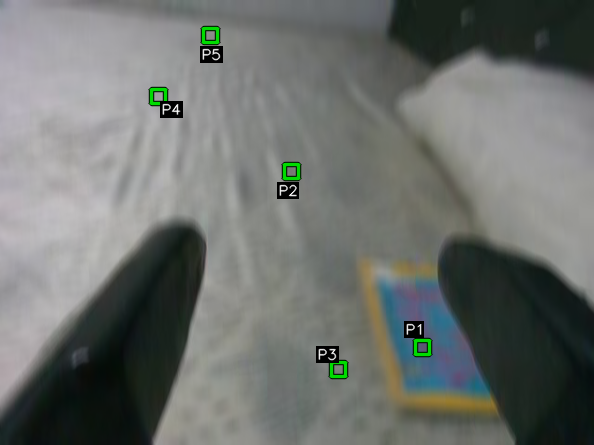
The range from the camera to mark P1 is 13 inches.
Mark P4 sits 28 inches from the camera.
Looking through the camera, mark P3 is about 12 inches away.
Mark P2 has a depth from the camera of 22 inches.
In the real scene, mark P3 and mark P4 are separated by 24 inches, point to point.
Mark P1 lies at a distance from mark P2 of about 12 inches.
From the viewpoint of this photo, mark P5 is 43 inches away.
